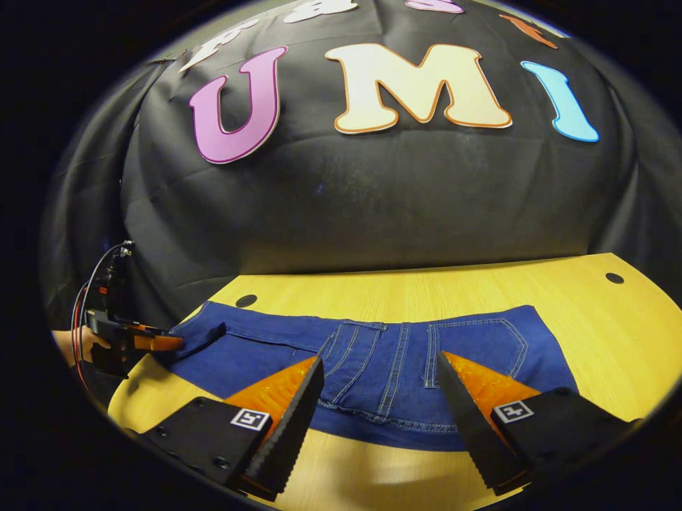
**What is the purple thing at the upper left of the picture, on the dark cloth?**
It is a large cut-out letter U.

**Tell me how far into the scene the point @ <393, 414> sits, measured from the camera. (in centimeters)**
16.5 cm.

**The black cloth wall @ <379, 205> and the point @ <393, 414>: distance? (in centimeters)**
40.7 cm.

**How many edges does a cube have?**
12 edges

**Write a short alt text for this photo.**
Robot grippers handling blue denim on a table

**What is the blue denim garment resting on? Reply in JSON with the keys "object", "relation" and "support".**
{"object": "blue denim garment", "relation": "on", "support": "yellow wooden table"}

**Along the viewing direction, how far away is the surface at <367, 288>? (in centimeters)**
47.2 cm.

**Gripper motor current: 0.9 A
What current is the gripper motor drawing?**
0.9 A

